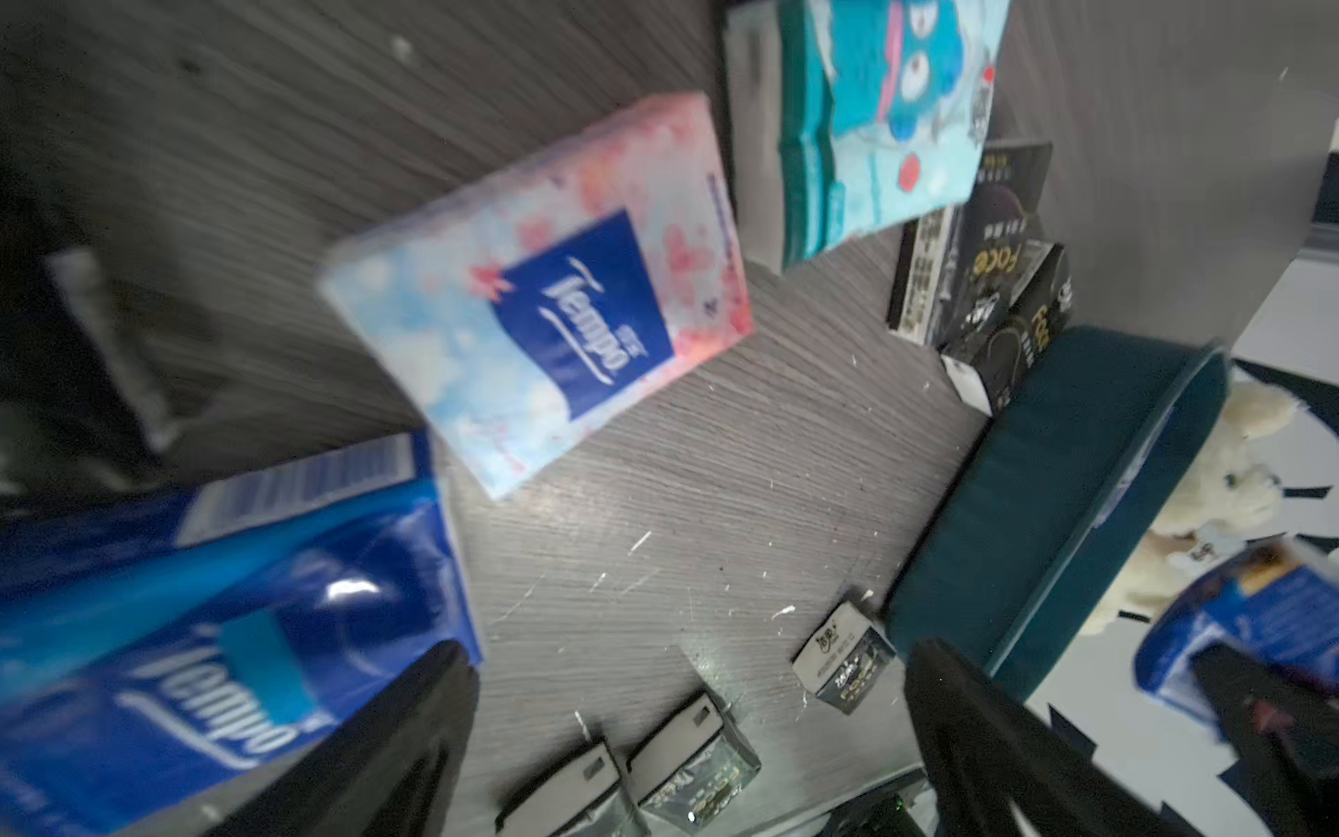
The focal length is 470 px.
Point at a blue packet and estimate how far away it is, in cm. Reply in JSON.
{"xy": [211, 617], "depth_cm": 7.8}
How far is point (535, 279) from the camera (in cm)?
8.2
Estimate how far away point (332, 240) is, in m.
0.09
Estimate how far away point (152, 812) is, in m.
0.09
